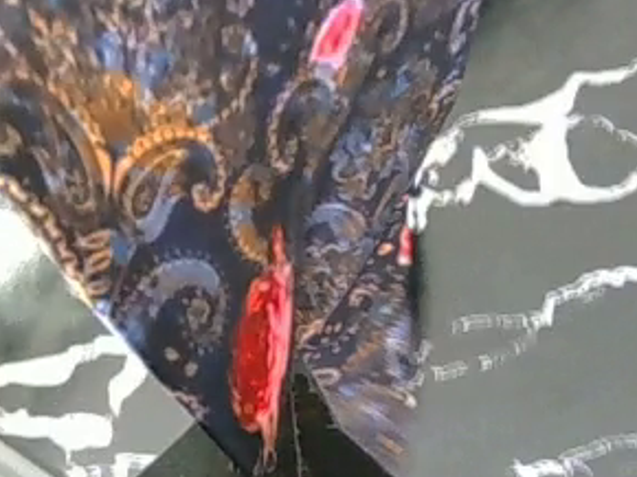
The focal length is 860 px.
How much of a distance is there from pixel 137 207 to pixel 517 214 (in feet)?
0.336

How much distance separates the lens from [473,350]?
0.196m

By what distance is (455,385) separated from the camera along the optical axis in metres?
0.207

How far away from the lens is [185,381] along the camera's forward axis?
0.082 m

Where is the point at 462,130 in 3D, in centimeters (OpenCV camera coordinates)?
(2.5, -1.9, 15.5)

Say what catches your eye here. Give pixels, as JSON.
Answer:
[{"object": "tie", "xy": [203, 49]}]

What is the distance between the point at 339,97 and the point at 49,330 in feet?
0.456

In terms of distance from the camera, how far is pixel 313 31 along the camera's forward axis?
10.2 cm

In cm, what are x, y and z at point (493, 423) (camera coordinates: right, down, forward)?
(4.3, 4.6, 21.5)

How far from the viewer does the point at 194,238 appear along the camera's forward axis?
3.40 inches

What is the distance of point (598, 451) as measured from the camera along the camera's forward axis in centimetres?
21.6

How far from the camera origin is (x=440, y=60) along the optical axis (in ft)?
0.393

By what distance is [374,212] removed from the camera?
0.125 metres
